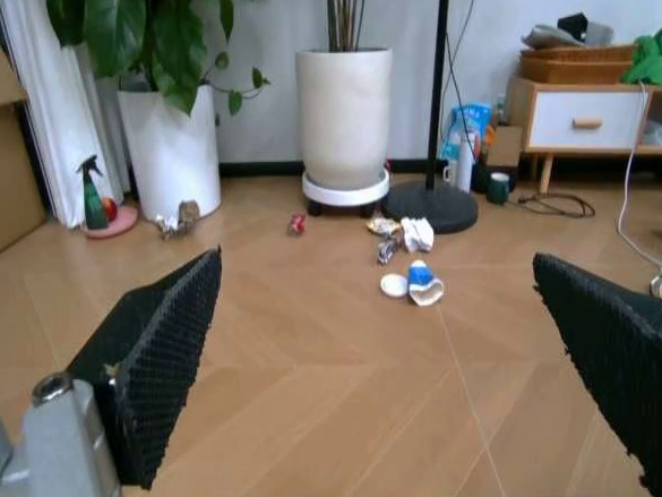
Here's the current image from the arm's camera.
1. Is the spot at pixel (297, 117) set back farther from the camera than the spot at pixel (586, 80)?
Yes.
2. So how far away from us is the spot at pixel (282, 301) in this picture in metres? Just the number.
1.14
3. From where the camera is, is the spot at pixel (97, 194) the more distant one compared to the spot at pixel (613, 178)?
No.
4. distance camera the spot at pixel (14, 342)
(Unit: metres) Just the number.
1.02
5. How much distance lies between the spot at pixel (282, 301) and the spot at pixel (613, 178), point to point in metres? Just the number.
1.88
